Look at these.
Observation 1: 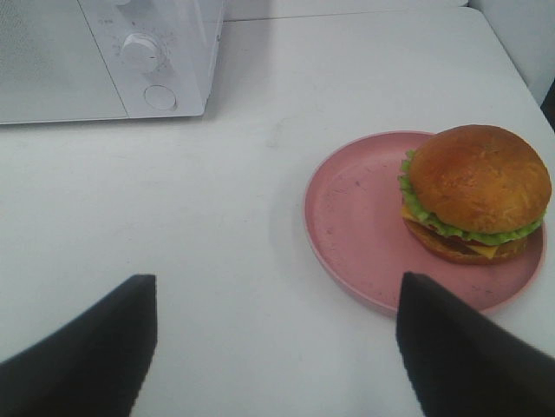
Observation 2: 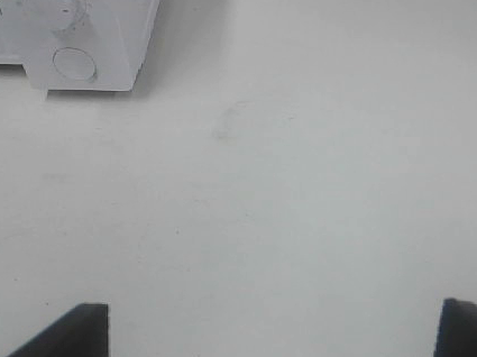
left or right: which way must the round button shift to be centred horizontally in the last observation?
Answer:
Right
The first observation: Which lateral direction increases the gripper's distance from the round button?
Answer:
Right
